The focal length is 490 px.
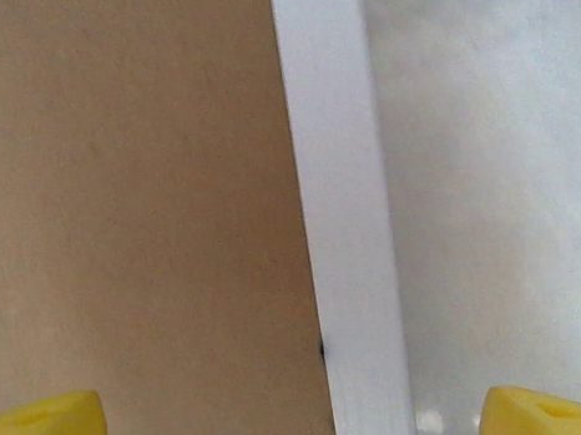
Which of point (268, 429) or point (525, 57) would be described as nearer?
point (525, 57)

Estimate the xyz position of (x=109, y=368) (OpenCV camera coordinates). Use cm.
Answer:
(-5.8, 4.9, 15.5)

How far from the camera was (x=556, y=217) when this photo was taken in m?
0.12

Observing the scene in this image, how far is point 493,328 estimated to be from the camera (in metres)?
0.13

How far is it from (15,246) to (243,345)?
0.08 meters

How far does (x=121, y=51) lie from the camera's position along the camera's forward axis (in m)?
0.14

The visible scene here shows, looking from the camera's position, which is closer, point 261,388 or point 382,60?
point 382,60

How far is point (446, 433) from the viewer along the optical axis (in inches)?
5.36

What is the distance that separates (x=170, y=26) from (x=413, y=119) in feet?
0.23

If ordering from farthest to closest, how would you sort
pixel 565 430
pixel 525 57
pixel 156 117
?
pixel 156 117, pixel 525 57, pixel 565 430

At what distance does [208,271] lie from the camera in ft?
0.47

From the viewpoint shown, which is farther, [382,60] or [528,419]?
[382,60]

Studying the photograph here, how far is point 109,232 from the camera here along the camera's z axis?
148 mm

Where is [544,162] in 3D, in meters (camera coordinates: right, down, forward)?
(0.062, -0.013, 0.121)

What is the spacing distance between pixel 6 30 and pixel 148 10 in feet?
0.15

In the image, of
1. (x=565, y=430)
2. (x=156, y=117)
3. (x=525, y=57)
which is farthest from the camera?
(x=156, y=117)

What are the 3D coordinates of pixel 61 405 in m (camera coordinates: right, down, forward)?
(-0.039, 0.032, 0.081)

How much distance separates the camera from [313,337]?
0.14 metres

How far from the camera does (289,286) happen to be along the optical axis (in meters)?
0.14

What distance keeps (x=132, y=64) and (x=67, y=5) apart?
0.085 feet

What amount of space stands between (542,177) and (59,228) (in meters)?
0.14

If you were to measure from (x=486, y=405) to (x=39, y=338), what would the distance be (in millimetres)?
138

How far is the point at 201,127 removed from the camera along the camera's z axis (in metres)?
0.14
